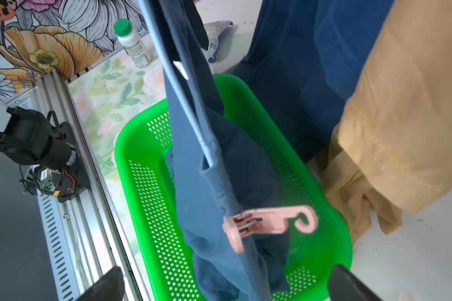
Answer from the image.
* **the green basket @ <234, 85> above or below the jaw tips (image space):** Above.
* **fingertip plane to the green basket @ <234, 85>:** 13.7 inches.
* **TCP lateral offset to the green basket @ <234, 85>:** 0.5 inches to the right.
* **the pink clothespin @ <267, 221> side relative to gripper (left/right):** Right.
